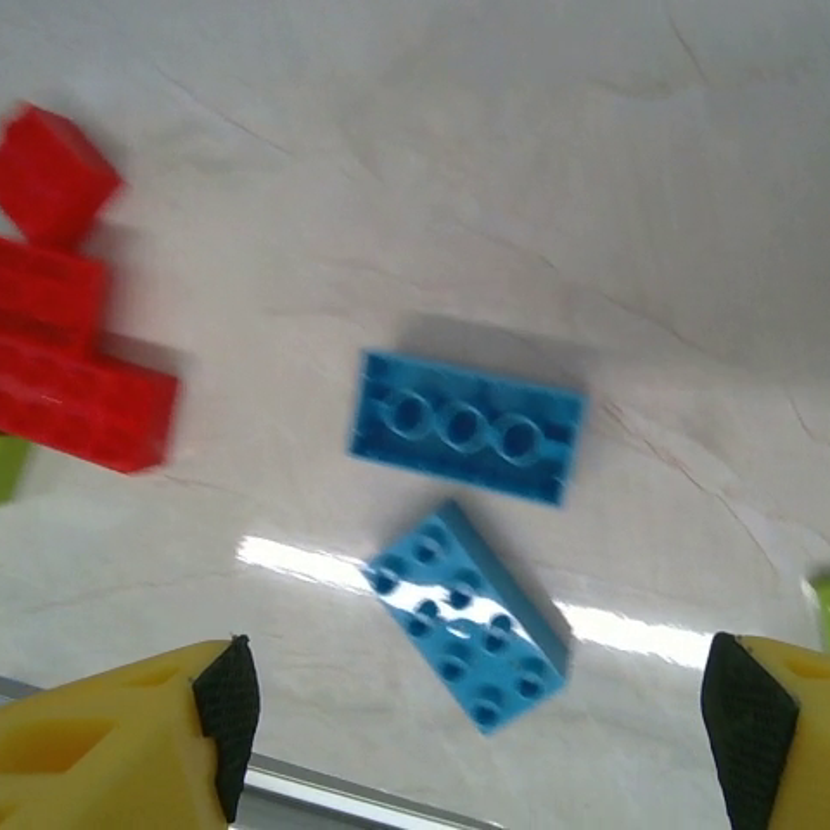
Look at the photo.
To get to the red block at pixel x=44, y=173 in this view, which way must the blue block at pixel x=438, y=419 slide, left or right?
left
Is the blue block at pixel x=438, y=419 thinner than 10 millimeters in width? Reply YES or NO.
NO
With the blue block at pixel x=438, y=419 as the fixed target, is the red block at pixel x=44, y=173 moved down or up in the image?
down
